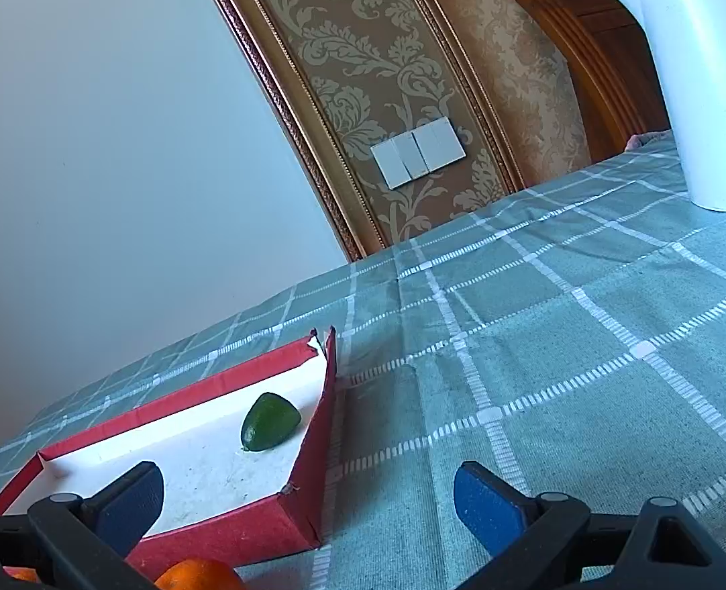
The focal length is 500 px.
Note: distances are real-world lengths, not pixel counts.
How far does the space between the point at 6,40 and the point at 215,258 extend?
2.305ft

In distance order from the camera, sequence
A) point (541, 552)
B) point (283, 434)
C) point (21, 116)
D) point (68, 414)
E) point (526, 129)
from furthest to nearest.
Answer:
point (526, 129), point (21, 116), point (68, 414), point (283, 434), point (541, 552)

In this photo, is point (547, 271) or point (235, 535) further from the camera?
point (547, 271)

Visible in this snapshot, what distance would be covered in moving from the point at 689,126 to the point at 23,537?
47.3cm

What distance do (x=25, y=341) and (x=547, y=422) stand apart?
40.81 inches

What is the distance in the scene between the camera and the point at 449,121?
37.15 inches

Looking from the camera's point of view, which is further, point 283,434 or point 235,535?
point 283,434

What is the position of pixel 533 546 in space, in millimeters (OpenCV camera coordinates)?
(29, 40, 71)

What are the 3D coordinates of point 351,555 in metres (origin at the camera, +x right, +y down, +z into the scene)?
(-0.003, 0.108, 0.190)

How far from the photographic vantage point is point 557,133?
1.061 meters

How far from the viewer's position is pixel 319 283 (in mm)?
686

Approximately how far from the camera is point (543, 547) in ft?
0.233

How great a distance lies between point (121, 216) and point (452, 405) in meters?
0.836

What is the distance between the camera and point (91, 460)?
39.7cm

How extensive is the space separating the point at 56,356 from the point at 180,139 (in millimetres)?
514

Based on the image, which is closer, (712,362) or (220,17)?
(712,362)

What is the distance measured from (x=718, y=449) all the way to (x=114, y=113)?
102.3 centimetres

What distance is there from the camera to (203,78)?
0.869 meters

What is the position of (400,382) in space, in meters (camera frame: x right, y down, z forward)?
(0.025, 0.056, 0.321)

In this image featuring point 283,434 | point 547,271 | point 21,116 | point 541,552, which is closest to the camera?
point 541,552

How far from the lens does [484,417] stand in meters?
0.245

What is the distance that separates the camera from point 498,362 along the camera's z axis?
0.954ft

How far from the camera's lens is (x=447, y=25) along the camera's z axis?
91.6 centimetres
